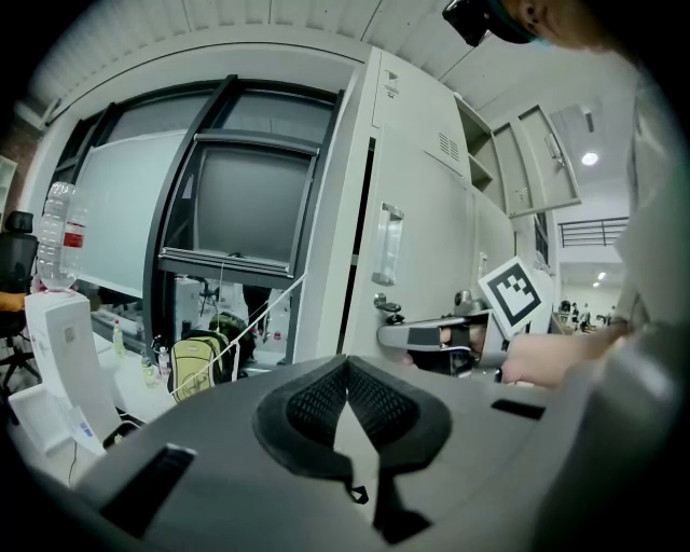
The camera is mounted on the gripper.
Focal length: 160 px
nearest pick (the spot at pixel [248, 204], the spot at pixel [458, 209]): the spot at pixel [458, 209]
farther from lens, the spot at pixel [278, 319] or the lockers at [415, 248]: the spot at pixel [278, 319]
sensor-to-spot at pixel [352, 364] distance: 0.099 metres
